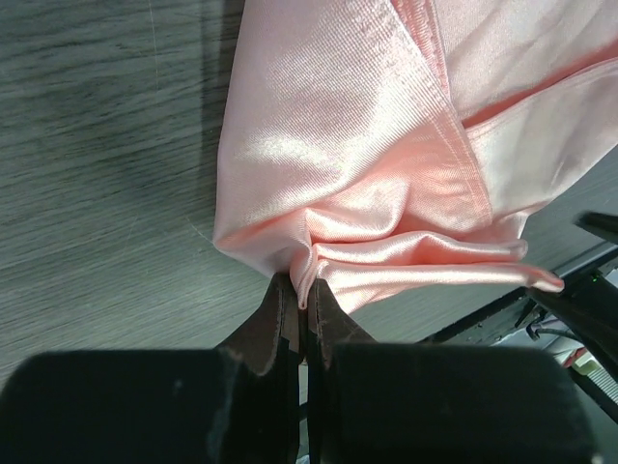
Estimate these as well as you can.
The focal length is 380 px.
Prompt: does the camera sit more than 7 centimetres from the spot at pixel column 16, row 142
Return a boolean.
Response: true

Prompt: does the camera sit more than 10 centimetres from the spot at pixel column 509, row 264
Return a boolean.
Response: true

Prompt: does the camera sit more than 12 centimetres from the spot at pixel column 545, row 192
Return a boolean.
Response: true

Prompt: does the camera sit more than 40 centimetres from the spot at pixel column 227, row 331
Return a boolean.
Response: false

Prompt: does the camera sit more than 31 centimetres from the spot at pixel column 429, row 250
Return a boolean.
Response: false

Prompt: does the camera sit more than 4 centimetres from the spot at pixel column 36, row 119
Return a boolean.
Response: true

